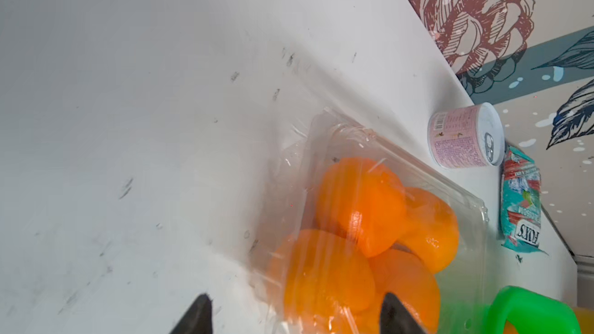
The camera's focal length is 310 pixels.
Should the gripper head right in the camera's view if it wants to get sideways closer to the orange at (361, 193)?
yes
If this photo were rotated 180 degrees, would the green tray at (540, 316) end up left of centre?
yes
